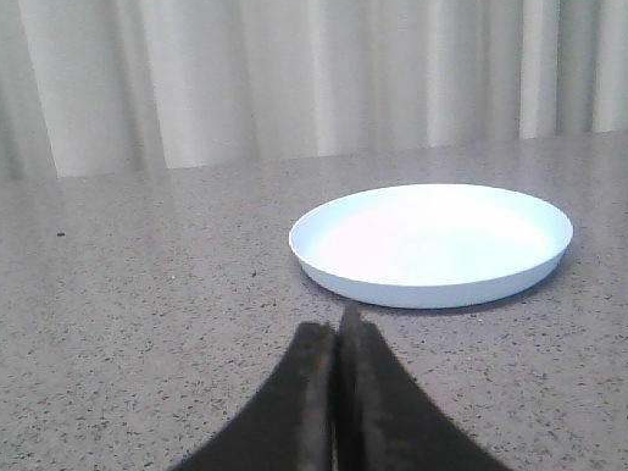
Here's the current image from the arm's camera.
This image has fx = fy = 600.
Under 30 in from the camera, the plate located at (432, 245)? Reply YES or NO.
YES

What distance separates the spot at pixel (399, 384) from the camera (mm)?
93 mm

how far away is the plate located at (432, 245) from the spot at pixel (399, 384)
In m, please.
0.333 m

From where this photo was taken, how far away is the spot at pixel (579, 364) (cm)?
27.1 cm

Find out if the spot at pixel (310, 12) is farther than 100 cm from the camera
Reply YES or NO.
NO

